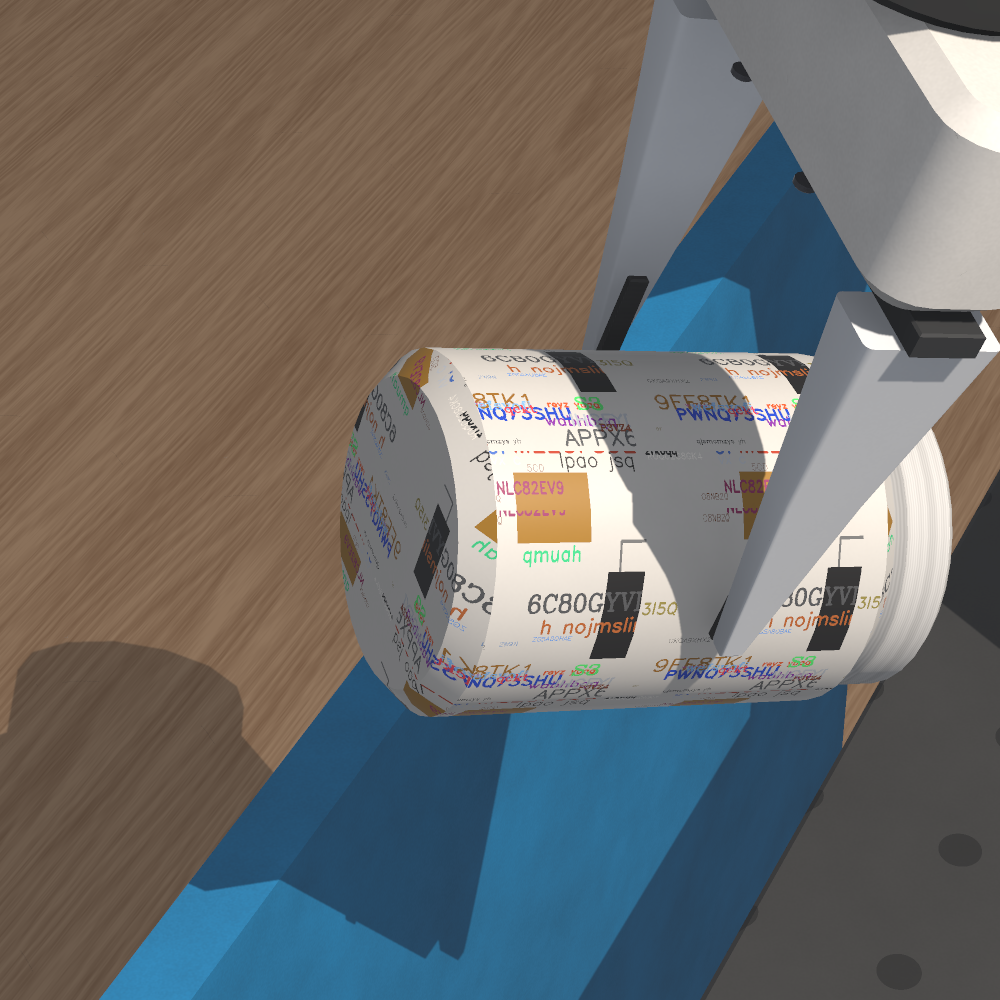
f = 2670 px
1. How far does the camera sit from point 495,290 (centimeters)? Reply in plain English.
232.9 centimetres.
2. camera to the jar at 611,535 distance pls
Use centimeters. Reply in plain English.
55.0 centimetres or so.
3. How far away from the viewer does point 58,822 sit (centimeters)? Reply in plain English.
Estimated at 188.3 centimetres.
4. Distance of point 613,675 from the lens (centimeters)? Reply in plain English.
Looks like 56.6 centimetres.
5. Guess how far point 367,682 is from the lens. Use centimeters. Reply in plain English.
Close to 72.0 centimetres.
